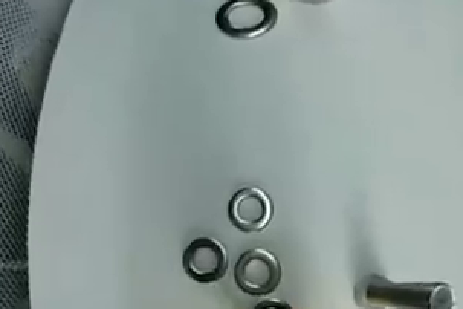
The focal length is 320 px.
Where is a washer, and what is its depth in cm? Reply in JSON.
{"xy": [248, 225], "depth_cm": 13.8}
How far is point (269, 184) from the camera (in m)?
0.144
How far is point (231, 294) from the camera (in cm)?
12.9
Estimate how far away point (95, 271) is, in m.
0.133
